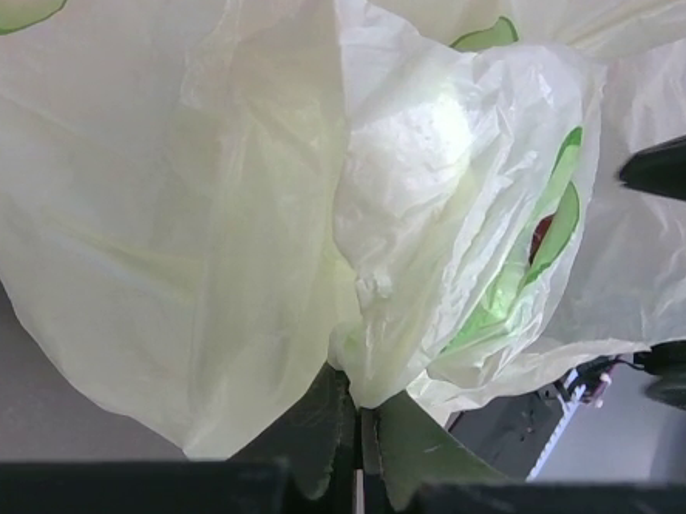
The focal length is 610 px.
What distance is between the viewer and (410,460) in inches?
3.17

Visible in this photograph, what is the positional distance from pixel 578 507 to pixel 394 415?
6.9 centimetres

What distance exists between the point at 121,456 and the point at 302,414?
256mm

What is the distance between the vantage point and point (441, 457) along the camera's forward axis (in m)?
0.082

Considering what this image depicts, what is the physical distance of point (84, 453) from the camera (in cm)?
30.3

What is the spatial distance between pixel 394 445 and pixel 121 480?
2.31 inches

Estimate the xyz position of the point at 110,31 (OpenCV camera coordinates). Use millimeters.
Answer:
(-105, -101, 277)

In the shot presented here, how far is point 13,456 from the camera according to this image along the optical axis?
0.926 ft

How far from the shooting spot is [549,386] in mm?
577

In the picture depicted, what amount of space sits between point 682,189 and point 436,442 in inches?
6.00

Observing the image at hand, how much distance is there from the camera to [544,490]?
33 mm

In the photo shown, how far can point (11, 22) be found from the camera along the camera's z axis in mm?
262

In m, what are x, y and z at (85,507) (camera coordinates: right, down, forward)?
(-0.014, 0.014, 0.032)

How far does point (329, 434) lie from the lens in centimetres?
9.0

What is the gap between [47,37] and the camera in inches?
10.57

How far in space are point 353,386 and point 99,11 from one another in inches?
9.43

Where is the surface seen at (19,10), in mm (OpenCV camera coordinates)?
(-139, -106, 264)
